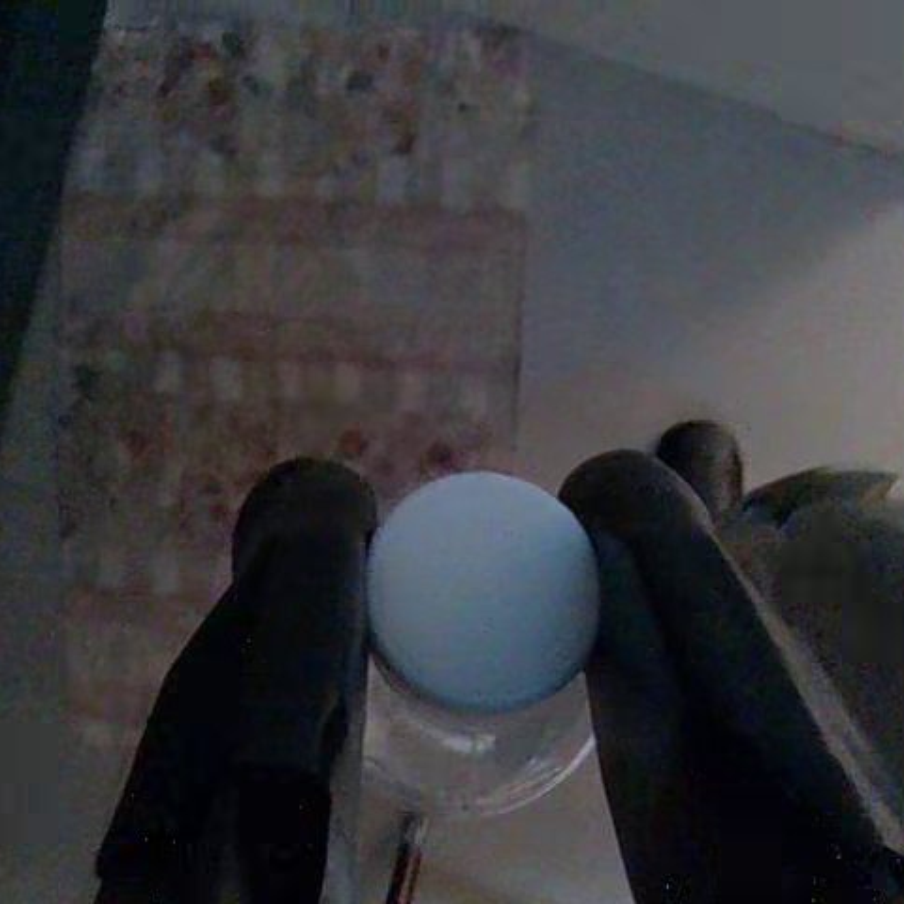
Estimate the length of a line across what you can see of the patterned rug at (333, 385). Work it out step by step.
Actual size ~ 39.8 cm
Edge pixels: (63, 381), (517, 389)
Apparent size = sqrt((517 - 63)**2 + (389 - 381)**2) = 454 px
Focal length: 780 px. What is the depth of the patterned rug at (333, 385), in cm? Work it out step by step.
Distance = focal length * actual size / apparent size = 780 * 39.8 / 454 = 68.4 cm
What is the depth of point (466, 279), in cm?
62.6
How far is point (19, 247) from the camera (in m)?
0.659
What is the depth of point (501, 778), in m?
0.107
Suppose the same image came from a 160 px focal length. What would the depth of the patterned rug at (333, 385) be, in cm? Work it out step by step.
Distance = focal length * actual size / apparent size = 160 * 39.8 / 454 = 14.0 cm
